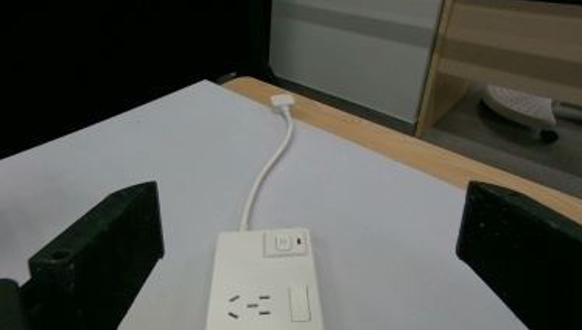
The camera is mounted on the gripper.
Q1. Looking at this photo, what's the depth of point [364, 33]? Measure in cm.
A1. 150.5 centimeters.

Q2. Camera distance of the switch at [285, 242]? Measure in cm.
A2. 29.7 centimeters.

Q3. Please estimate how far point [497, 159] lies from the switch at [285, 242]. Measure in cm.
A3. 144.3 centimeters.

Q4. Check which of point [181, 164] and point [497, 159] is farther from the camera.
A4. Point [497, 159].

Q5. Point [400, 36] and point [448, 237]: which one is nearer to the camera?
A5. Point [448, 237].

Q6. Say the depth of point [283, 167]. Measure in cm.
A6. 42.7 centimeters.

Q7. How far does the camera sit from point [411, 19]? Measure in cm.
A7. 136.6 centimeters.

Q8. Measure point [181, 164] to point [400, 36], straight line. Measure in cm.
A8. 126.6 centimeters.

